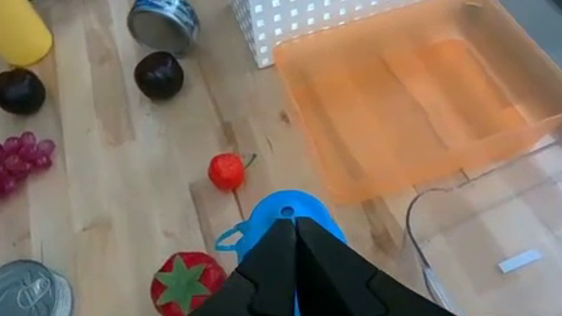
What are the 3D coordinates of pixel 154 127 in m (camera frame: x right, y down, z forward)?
(-0.152, -0.036, 0.485)

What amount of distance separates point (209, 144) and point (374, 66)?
0.223 metres

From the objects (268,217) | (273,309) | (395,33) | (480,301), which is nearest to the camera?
(273,309)

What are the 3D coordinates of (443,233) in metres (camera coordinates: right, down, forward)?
(0.156, 0.073, 0.399)

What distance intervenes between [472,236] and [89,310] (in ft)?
1.225

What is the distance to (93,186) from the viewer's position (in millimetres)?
448

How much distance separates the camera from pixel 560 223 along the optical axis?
39.6cm

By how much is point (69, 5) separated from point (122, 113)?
0.247 meters

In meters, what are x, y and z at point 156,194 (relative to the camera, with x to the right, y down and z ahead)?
(-0.136, 0.040, 0.439)

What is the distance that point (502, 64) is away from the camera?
482mm

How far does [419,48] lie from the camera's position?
0.520 meters

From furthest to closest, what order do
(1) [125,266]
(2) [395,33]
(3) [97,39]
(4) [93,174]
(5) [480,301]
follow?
1. (3) [97,39]
2. (2) [395,33]
3. (4) [93,174]
4. (1) [125,266]
5. (5) [480,301]

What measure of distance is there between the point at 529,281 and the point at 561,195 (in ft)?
0.322

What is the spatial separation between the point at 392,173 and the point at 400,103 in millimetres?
113

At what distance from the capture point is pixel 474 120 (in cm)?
46.2

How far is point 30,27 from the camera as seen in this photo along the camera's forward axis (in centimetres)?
52.7

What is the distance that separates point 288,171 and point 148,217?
156 mm

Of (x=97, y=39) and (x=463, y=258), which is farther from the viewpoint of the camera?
(x=97, y=39)

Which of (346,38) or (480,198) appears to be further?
(346,38)

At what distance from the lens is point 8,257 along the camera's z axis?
0.411 meters

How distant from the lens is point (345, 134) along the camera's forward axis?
464 mm

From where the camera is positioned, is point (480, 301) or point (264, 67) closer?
point (480, 301)

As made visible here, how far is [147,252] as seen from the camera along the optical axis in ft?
1.332
